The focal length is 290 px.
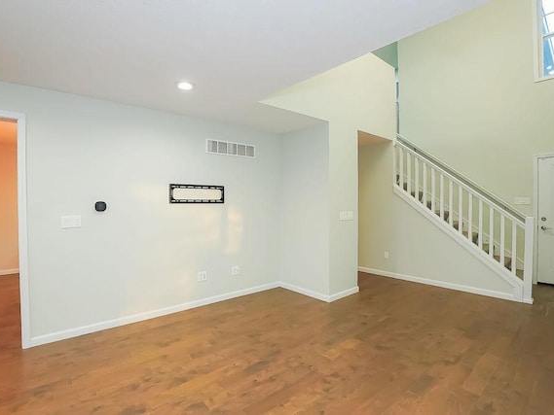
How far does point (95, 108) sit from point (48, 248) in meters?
1.50

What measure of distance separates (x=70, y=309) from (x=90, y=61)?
236 cm

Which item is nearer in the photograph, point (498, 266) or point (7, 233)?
point (498, 266)

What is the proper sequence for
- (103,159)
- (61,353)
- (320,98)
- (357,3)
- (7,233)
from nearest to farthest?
(357,3) → (61,353) → (103,159) → (320,98) → (7,233)

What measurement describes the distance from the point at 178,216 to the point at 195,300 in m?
1.12

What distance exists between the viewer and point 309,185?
4.18 m

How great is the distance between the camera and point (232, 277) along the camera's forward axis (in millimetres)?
4117

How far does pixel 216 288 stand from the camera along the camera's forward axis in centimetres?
396

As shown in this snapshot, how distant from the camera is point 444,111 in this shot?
5.60 meters

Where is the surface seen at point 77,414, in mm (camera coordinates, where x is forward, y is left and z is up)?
(1859, 1265, -1318)

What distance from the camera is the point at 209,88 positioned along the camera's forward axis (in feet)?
9.31

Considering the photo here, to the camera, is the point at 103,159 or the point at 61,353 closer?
the point at 61,353

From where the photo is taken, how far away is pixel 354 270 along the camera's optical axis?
434 cm

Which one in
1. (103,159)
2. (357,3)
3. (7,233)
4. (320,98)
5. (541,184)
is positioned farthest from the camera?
(7,233)

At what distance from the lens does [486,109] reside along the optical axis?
511 centimetres

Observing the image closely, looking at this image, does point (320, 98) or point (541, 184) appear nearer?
point (320, 98)

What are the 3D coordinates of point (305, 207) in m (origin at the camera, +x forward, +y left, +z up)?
(4.25, -0.42, 0.00)

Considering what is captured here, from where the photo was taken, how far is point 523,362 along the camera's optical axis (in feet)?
7.73

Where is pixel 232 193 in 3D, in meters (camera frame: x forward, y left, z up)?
(4.10, 0.63, 0.19)

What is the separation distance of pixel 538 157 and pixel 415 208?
2.12m

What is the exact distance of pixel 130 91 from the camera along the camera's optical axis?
114 inches

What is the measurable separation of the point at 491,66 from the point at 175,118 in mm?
5478

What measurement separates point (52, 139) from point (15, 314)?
7.51 ft
